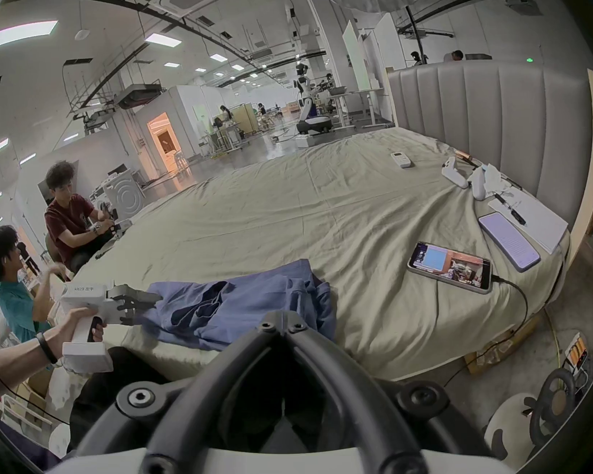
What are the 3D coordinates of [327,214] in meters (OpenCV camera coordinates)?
(0.078, -0.055, 0.513)

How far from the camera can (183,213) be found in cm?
84.5

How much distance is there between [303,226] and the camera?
1.639 ft

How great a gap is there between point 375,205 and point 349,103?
5.43 meters

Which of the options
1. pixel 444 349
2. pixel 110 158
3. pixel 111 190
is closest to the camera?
pixel 444 349

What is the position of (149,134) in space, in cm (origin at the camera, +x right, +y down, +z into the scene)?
(-547.9, -380.2, 568.2)

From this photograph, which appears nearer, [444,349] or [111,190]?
[444,349]

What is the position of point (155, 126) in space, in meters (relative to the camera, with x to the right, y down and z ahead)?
(-5.233, -4.096, 5.673)

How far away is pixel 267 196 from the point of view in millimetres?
707

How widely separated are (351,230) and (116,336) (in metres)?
0.61

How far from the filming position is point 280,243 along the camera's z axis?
473mm

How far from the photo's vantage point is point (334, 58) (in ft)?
13.49

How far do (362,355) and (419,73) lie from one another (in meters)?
1.04

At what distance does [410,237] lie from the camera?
368 mm

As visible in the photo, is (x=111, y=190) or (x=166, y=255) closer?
(x=166, y=255)

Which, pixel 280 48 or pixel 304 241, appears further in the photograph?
pixel 280 48

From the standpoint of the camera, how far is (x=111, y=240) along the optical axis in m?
0.95

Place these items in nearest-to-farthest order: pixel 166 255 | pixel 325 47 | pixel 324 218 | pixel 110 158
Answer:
1. pixel 324 218
2. pixel 166 255
3. pixel 325 47
4. pixel 110 158

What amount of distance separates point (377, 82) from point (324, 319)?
4063 millimetres

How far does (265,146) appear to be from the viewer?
451.6 centimetres

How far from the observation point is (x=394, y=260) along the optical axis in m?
0.34

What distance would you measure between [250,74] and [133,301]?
8.03 metres

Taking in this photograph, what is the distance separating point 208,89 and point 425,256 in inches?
338.60
